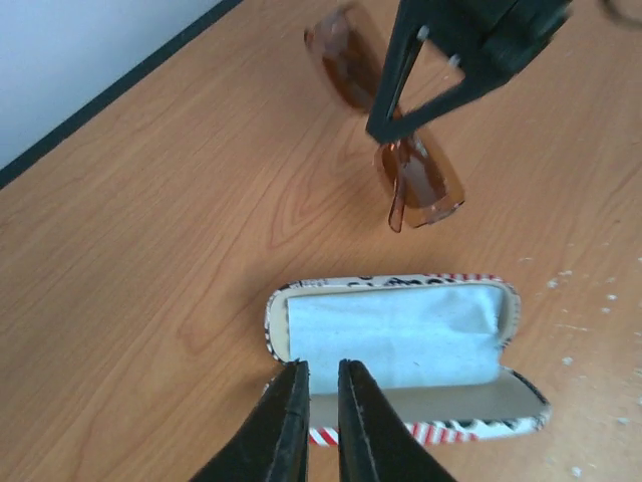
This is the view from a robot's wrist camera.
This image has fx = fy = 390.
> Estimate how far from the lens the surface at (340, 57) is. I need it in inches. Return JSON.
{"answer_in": 9.4}
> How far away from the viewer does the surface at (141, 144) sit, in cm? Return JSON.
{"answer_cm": 32.6}
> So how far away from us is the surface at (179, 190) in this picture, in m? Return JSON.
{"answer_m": 0.310}
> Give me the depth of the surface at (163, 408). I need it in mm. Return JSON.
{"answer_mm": 248}
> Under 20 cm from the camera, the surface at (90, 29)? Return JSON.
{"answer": false}
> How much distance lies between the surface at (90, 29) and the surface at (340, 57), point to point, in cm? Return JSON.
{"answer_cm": 23.2}
